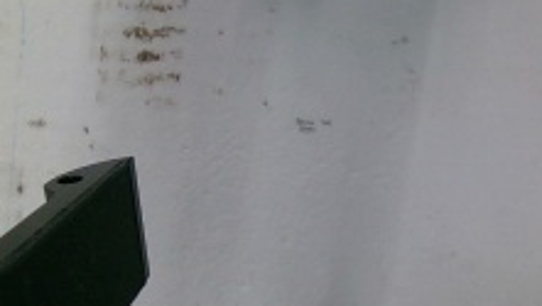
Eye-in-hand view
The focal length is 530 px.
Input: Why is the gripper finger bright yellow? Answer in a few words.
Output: It's dark, not yellow.
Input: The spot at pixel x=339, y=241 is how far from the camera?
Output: approx. 24.6 centimeters
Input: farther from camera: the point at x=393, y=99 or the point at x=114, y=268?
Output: the point at x=393, y=99
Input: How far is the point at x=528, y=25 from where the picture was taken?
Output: approx. 23.7 centimeters
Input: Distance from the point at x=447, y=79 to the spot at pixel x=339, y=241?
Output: approx. 9.1 centimeters
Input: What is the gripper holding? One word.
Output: Nothing
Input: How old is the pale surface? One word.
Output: Unknown
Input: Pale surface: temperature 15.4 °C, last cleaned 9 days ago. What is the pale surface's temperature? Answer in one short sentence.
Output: The pale surface's temperature is 15.4 °C.
